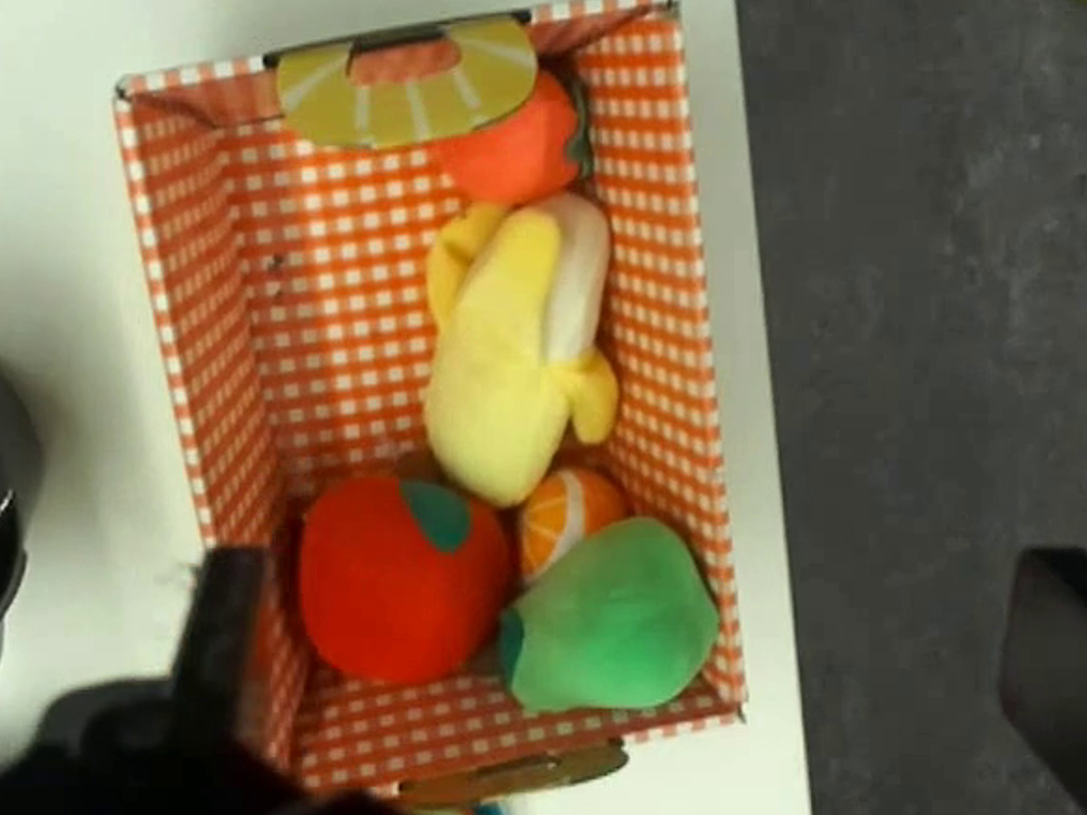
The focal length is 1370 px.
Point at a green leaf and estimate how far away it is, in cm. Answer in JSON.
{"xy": [440, 515], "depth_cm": 49.3}
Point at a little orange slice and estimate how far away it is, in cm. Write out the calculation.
Pixel: (567, 513)
Edges: (518, 540), (610, 480)
Size in pixels = sqrt((610 - 518)^2 + (540 - 480)^2) = 110 px
Physical size ≈ 4.2 cm
Depth = focal length * physical size / size in pixels = 1370 * 4.2 / 110 = 52.3 cm
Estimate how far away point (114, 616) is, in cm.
56.8
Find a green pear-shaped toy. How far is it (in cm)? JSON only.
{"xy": [610, 620], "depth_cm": 46.1}
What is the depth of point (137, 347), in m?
0.538
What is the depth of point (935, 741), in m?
1.550
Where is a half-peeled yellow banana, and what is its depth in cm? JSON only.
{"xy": [504, 368], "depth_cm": 48.6}
